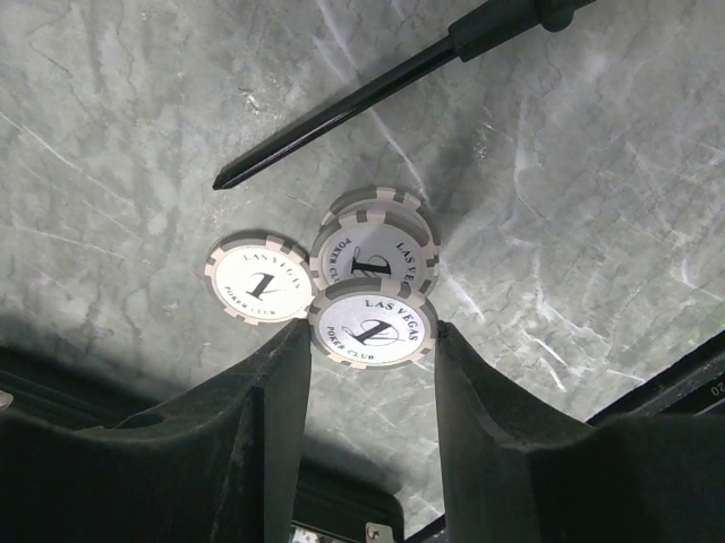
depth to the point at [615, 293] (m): 0.169
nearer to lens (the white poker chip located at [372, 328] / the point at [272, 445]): point at [272, 445]
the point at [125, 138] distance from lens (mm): 148
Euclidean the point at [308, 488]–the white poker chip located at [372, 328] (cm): 12.9
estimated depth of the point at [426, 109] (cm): 13.5
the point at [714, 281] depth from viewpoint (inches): 6.4
